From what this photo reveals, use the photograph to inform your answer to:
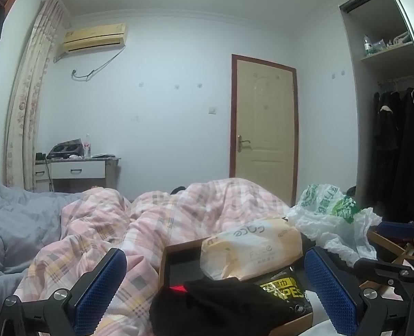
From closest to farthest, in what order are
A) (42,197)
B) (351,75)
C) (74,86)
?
(42,197) < (351,75) < (74,86)

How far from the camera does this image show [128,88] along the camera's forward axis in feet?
6.944

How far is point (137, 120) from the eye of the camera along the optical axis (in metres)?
2.165

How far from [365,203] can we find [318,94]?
1569 millimetres

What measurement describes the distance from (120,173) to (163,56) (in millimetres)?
1413

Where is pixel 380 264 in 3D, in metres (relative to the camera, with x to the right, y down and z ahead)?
(0.143, 0.076, 0.115)

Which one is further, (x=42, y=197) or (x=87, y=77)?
(x=87, y=77)

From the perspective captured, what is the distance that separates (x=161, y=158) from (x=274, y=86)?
1650 mm

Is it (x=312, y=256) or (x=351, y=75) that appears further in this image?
(x=351, y=75)

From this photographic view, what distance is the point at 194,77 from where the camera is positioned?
2266 mm

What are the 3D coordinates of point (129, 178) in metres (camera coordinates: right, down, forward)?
(-0.839, 0.108, 2.184)

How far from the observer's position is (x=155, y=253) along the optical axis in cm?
32.4

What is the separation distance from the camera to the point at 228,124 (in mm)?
2378

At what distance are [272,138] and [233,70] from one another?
0.966 m

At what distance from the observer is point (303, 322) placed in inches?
5.82

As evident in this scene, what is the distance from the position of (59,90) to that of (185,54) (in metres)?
1.545

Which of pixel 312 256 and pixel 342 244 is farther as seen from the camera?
pixel 342 244

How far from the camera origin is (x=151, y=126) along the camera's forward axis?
2203 mm

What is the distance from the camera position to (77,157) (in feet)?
5.610

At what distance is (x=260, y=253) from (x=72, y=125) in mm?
2406

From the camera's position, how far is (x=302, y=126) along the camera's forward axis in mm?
2475

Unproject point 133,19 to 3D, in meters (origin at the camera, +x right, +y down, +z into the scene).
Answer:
(-0.917, -1.873, 2.042)

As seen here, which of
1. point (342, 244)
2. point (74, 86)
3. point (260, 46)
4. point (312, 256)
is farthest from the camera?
point (260, 46)
